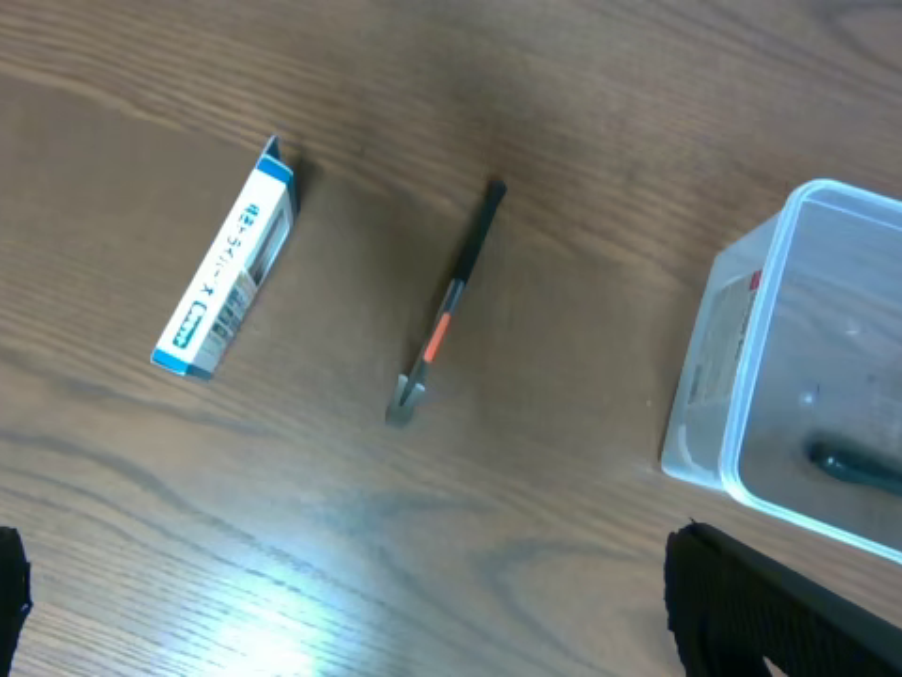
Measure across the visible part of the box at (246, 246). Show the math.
Real size ≈ 13.3 cm
Edges: (176, 373), (289, 169)
Size in pixels = √((289 - 176)² + (373 - 169)²) = 233 px
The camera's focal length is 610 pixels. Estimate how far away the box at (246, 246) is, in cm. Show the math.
Depth = focal length · real size / size in pixels = 610 · 13.3 / 233 = 34.8 cm
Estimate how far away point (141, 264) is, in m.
0.424
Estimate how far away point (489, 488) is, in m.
0.399
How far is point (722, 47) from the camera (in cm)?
45.5
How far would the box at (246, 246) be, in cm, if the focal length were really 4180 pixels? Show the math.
Depth = focal length · real size / size in pixels = 4180 · 13.3 / 233 = 238.6 cm
